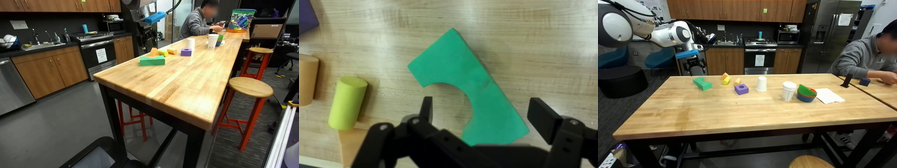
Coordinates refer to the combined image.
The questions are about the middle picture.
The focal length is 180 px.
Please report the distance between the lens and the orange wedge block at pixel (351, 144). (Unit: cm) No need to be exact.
26 centimetres
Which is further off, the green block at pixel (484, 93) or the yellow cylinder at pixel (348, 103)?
the yellow cylinder
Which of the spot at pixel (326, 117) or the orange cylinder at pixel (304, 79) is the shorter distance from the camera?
the orange cylinder at pixel (304, 79)
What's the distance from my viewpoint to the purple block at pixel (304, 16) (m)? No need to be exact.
0.26 metres
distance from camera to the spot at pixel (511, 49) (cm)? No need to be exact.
23 centimetres
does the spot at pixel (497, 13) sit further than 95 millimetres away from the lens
yes
